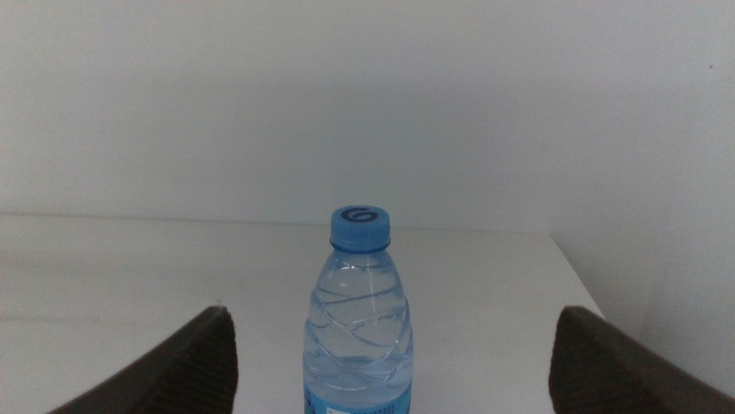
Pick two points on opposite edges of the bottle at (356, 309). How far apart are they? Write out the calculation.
Physical size: about 5.3 cm
Edges: (310, 309), (408, 309)
Apparent size = 408 - 310 = 98 px
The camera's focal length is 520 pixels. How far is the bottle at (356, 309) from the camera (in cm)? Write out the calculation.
Depth = focal length * physical size / apparent size = 520 * 5.3 / 98 = 28.1 cm
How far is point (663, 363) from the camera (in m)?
0.090
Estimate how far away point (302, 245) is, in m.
0.609
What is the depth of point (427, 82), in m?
0.593
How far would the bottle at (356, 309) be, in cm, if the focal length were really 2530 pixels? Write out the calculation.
Depth = focal length * physical size / apparent size = 2530 * 5.3 / 98 = 136.8 cm
